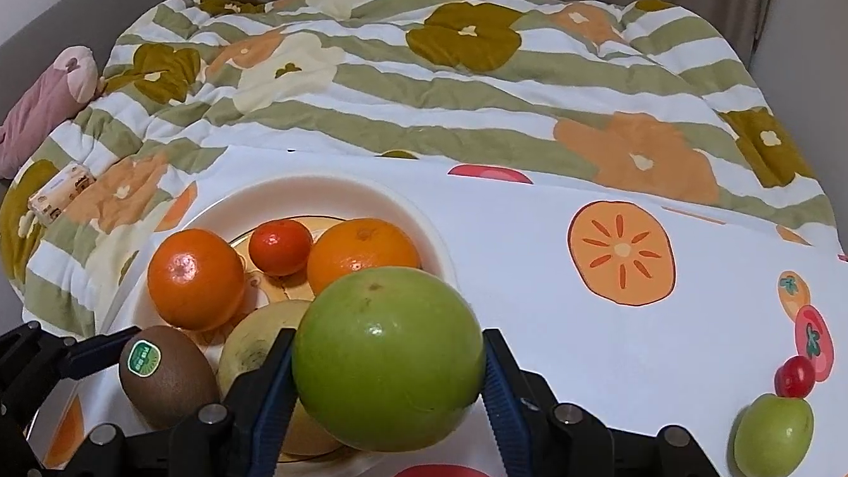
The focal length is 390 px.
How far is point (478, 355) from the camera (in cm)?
9.5
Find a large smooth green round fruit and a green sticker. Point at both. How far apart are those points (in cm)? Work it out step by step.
Large smooth green round fruit: pixel (386, 345), depth ≈ 8.6 cm
Green sticker: pixel (144, 359), depth ≈ 15.5 cm
Difference in the image plane ≈ 12.1 cm
Depth difference = 15.5 - 8.6 = 6.9 cm
Distance = √(difference in the image plane² + depth difference²) = √(12.1² + 6.9²) = 13.9 cm
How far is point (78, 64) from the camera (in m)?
0.650
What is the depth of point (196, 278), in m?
0.192
